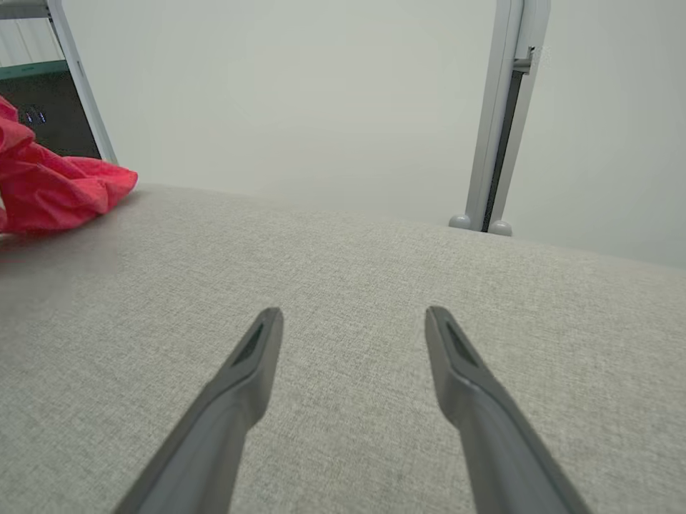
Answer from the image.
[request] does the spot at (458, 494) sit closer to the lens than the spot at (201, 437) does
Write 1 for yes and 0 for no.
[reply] 0
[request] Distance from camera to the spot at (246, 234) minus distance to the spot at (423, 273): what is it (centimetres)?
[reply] 7.7 cm farther.
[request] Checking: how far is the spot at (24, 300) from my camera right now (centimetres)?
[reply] Close to 25.4 cm.
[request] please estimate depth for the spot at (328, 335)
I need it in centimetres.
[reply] About 19.7 cm.
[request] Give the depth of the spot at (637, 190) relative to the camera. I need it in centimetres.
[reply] The camera is 53.2 cm from the spot at (637, 190).
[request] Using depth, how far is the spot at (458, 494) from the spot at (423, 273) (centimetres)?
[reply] I get 15.2 cm.
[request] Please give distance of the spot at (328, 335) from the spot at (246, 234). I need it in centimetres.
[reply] ~16.8 cm
